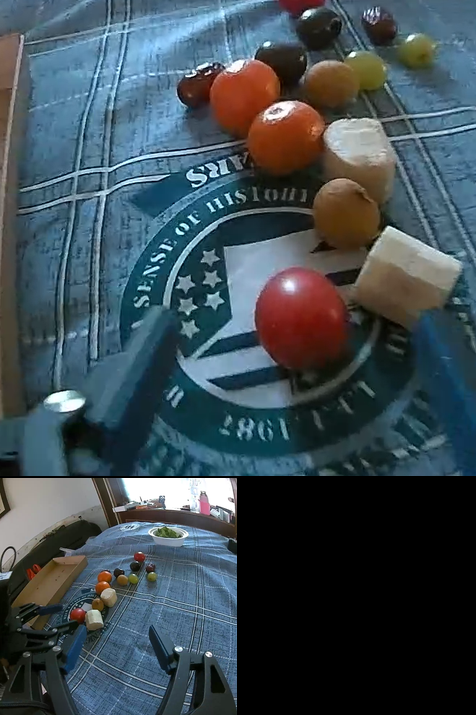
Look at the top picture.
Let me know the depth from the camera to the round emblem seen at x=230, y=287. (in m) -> 0.168 m
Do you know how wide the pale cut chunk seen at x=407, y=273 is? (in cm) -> 3.1 cm
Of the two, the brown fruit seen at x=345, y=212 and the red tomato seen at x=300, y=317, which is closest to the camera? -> the red tomato
